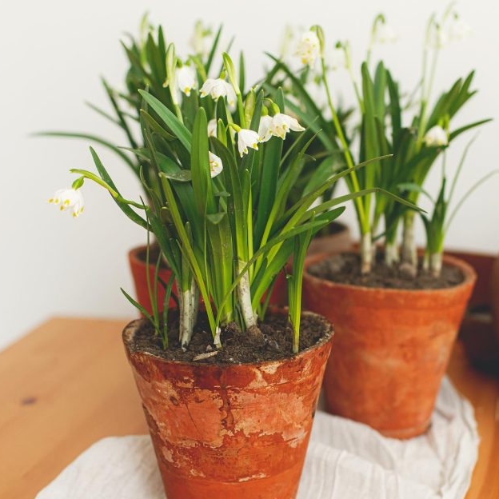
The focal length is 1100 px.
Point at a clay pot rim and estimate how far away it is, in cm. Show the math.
Position in the image: (228, 365)
Opposite edges: (123, 345), (333, 338)
Size in the image = √((333 − 123)² + (345 − 338)²) = 210 px
Real size ≈ 14.3 cm
Depth = focal length × real size ÷ size in the image = 1100 × 14.3 ÷ 210 = 74.9 cm
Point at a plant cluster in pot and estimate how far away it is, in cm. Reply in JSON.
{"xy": [228, 266], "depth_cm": 72.9}
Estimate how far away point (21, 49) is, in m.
1.203
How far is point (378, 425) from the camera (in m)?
0.893
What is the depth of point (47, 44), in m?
1.194
